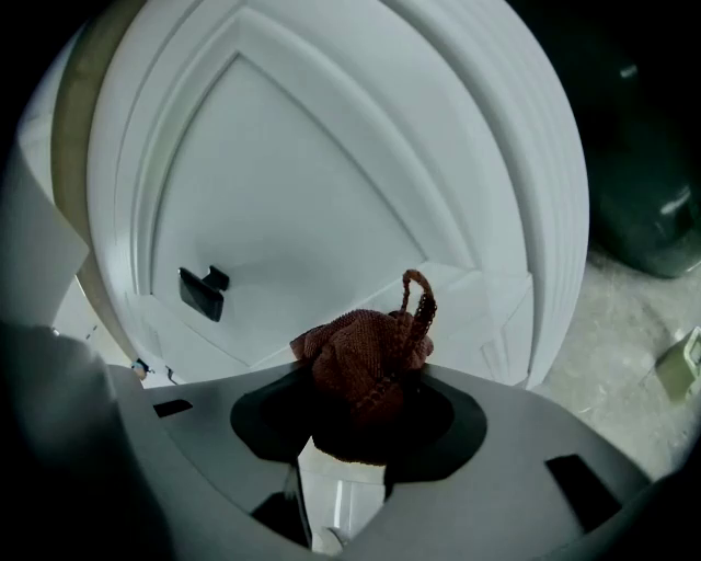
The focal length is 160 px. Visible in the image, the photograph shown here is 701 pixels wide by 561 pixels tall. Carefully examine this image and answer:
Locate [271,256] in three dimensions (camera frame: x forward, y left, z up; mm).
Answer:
(76, 42, 11)

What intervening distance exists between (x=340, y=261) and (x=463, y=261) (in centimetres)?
5.8

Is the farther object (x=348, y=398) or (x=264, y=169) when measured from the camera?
(x=348, y=398)

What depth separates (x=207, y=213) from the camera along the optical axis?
0.205 feet

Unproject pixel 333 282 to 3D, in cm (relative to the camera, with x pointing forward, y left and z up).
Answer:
(8.3, 1.1, -0.2)

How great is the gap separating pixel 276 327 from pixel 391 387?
0.270ft

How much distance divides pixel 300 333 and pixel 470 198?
0.12 m

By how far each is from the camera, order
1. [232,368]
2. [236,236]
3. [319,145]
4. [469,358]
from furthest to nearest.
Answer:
[232,368] → [469,358] → [236,236] → [319,145]

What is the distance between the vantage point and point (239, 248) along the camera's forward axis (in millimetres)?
74

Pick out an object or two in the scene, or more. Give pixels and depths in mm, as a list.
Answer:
- bunched reddish-brown knitted cloth [367,357]: 80 mm

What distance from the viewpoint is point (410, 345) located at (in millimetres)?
83

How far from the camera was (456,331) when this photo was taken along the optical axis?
9.8 centimetres

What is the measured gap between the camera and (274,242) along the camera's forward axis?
7.2 centimetres

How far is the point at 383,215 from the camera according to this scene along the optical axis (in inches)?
2.48

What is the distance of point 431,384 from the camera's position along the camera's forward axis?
66 millimetres

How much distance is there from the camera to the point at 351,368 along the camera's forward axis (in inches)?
3.10

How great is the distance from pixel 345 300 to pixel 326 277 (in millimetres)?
17

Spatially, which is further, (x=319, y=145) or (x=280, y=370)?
(x=280, y=370)
